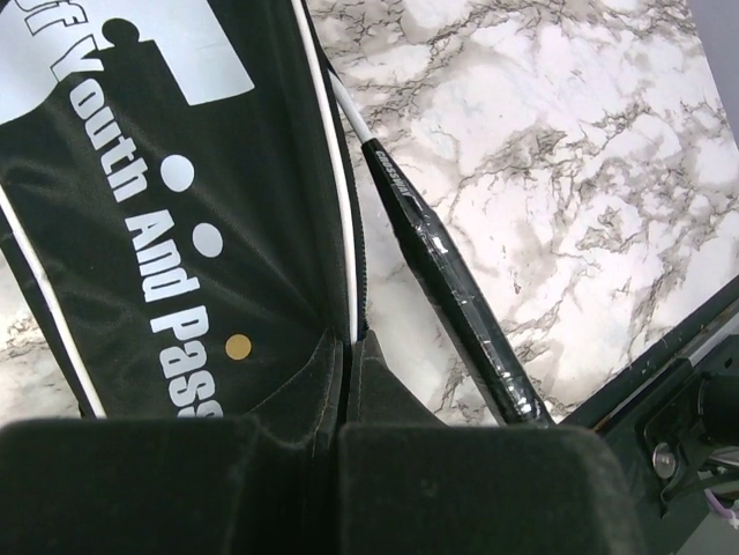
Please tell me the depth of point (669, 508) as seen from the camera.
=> Its depth is about 15.2in.
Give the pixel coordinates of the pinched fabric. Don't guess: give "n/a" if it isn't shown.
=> (350, 312)
